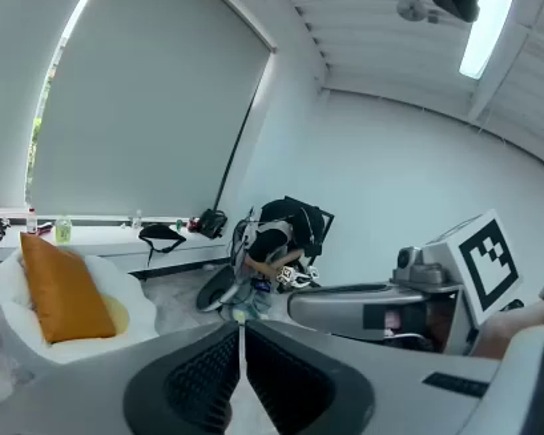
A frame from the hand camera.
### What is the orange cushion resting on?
The orange cushion is resting on a white, rounded seat.

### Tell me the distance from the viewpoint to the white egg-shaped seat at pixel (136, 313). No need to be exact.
0.9 m

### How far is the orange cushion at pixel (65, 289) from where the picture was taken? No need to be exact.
0.5 m

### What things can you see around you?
I can see a white seat with a cushion, a window with a grey blind, some bottles on a sill, a pile of bags and clothes, a ceiling light and a white box with a black-and-white marker.

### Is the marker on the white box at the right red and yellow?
No, the marker on the white box is black and white.

